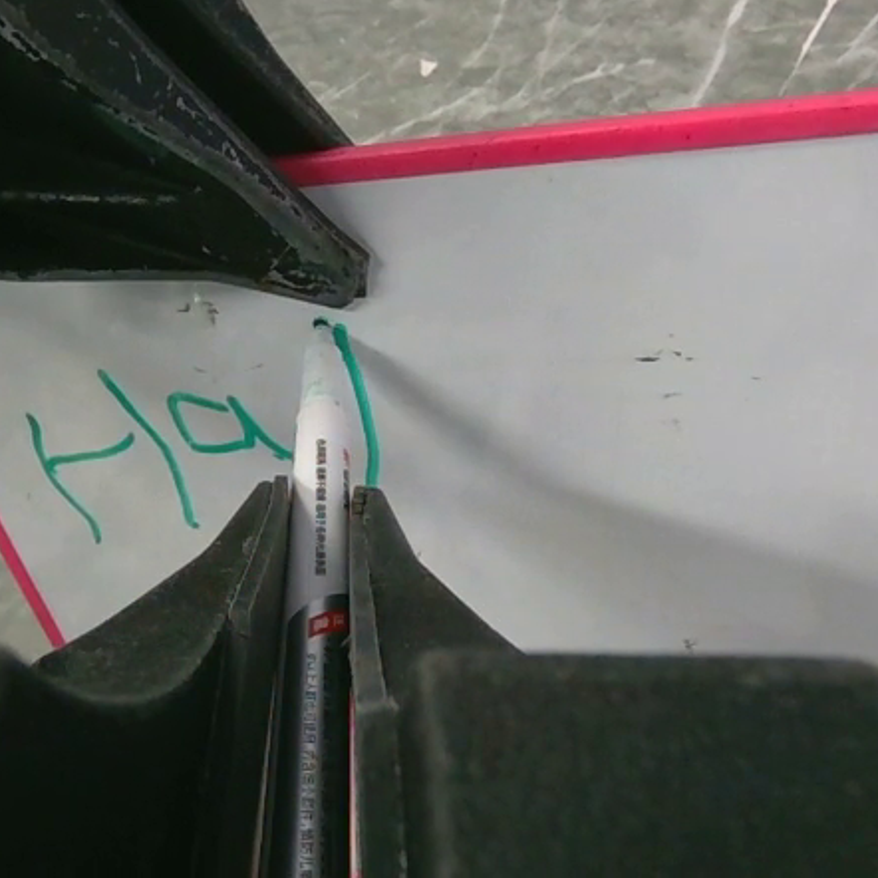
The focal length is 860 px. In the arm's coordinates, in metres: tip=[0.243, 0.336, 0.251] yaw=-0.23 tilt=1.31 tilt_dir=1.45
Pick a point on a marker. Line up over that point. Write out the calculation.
Marker: at (312, 700)
Going straight down, the gripper lands at: (322, 506)
Error right in the picture ≈ 0.013 m
Error up in the picture ≈ -0.035 m
Picture right, in the arm's axes = (cos(yaw), sin(yaw)) = (cos(-0.23), sin(-0.23)) = (0.974, -0.228)
Picture up, in the arm's axes = (-sin(yaw), cos(yaw)) = (0.228, 0.974)
Move = error right × picture right + error up × picture up = 0.013 × (0.974, -0.228) + (-0.035) × (0.228, 0.974) = (0.005, -0.037) m
New position = tip + move = (0.243, 0.336) + (0.005, -0.037) = (0.248, 0.299) m
Distance to move = √(0.005² + (-0.037)²) = 0.037 m
Lined up before the move (within 0.02 m)? 0.037 ≥ 0.02, so no
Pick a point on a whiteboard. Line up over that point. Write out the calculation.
Whiteboard: at (775, 376)
Going straight down, the gripper lands at: (322, 506)
Error right in the picture ≈ 0.079 m
Error up in the picture ≈ 0.027 m
Picture right, in the arm's axes = (cos(yaw), sin(yaw)) = (cos(-0.23), sin(-0.23)) = (0.974, -0.228)
Picture up, in the arm's axes = (-sin(yaw), cos(yaw)) = (0.228, 0.974)
Move = error right × picture right + error up × picture up = 0.079 × (0.974, -0.228) + 0.027 × (0.228, 0.974) = (0.083, 0.008) m
New position = tip + move = (0.243, 0.336) + (0.083, 0.008) = (0.326, 0.344) m
Distance to move = √(0.083² + 0.008²) = 0.083 m
Lined up before the move (within 0.02 m)? 0.083 ≥ 0.02, so no
